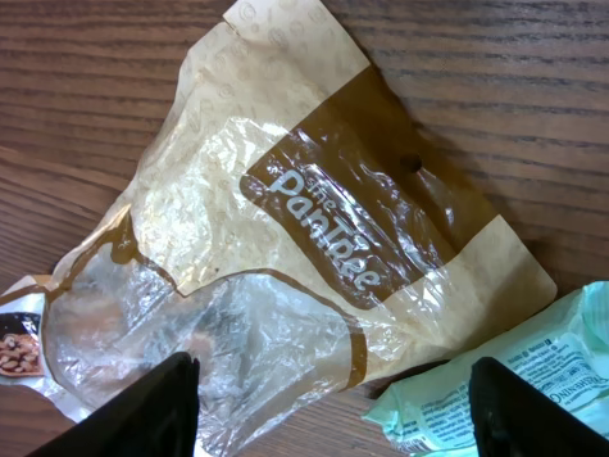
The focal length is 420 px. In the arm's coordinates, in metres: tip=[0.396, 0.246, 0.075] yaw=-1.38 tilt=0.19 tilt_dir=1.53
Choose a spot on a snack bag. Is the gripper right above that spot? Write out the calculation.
Snack bag: at (299, 253)
Spot straight below the gripper: (376, 259)
Error right in the image: about -0.029 m
Error up in the image: about -0.001 m
Image right, in the arm's axes = (cos(yaw), sin(yaw)) = (cos(-1.38), sin(-1.38)) = (0.190, -0.982)
Image up, in the arm's axes = (-sin(yaw), cos(yaw)) = (0.982, 0.190)
Move = error right * image right + error up * image up = -0.029 * (0.190, -0.982) + (-0.001) * (0.982, 0.190) = (-0.006, 0.028) m
Target = tip + move = (0.396, 0.246) + (-0.006, 0.028) = (0.390, 0.274) m
Length of the move = sqrt((-0.006)^2 + 0.028^2) = 0.029 m
Lined up (within 0.02 m)? 0.029 >= 0.02, so no
